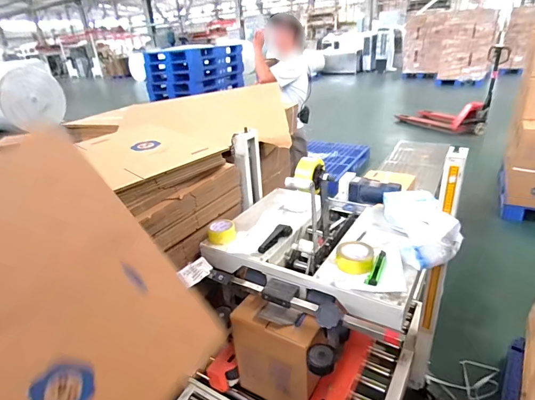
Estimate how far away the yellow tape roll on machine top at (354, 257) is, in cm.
105.9
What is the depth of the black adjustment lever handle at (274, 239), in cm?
120.4
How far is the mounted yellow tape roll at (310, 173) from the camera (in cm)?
106.1
